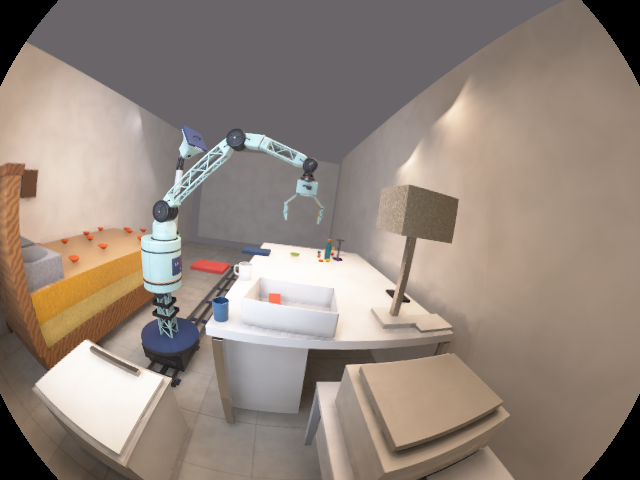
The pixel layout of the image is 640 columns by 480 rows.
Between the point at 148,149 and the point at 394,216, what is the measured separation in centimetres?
412.5

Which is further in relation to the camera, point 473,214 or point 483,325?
point 473,214

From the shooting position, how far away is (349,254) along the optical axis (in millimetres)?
2774

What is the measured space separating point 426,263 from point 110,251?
9.348ft

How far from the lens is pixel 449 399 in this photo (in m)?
0.424

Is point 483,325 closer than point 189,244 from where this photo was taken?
Yes

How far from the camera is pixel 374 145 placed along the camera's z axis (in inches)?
118.87

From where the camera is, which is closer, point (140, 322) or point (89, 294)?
point (89, 294)

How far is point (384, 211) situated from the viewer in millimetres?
1054

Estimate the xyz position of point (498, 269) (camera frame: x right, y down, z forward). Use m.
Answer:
(0.952, 0.157, 0.855)

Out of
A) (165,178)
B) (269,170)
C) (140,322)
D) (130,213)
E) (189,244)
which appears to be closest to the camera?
(140,322)

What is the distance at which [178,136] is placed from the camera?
3.597 m

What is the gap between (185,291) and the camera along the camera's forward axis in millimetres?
2456

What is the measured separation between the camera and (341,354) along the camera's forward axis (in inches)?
72.18

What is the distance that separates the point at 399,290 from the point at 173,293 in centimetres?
270.6

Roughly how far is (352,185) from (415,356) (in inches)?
136.51

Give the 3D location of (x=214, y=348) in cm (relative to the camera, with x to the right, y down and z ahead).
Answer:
(-46.8, 48.1, 78.5)

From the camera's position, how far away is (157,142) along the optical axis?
2920 mm

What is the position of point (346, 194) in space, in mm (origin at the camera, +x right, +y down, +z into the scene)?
(570, -979, 4509)

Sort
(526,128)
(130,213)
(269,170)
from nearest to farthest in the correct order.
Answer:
(526,128) → (130,213) → (269,170)

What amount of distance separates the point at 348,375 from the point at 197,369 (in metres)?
1.354

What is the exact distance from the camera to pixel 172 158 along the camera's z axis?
11.844ft

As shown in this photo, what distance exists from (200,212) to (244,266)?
18.355ft
